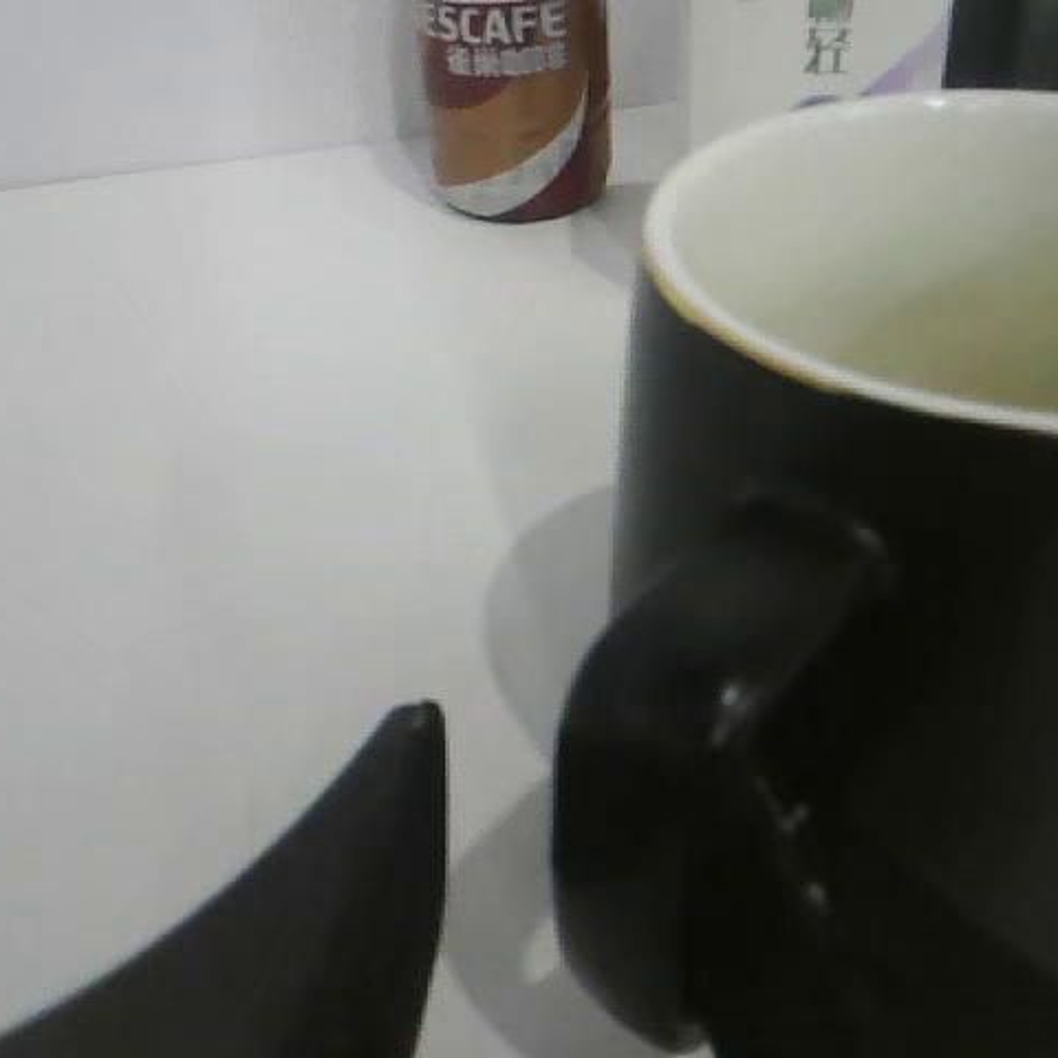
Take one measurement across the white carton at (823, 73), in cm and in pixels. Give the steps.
Physical size: about 5.5 cm
Opposite edges: (684, 73), (942, 73)
Size in the image = 942 - 684 = 258 px
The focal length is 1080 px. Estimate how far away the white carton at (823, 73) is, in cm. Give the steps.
Distance from the camera = focal length * physical size / size in the image = 1080 * 5.5 / 258 = 23.0 cm
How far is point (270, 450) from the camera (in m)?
0.241
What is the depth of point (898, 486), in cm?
8.5
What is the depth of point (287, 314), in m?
0.293
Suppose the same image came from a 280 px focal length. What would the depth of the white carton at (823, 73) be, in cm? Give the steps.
Distance from the camera = focal length * physical size / size in the image = 280 * 5.5 / 258 = 6.0 cm
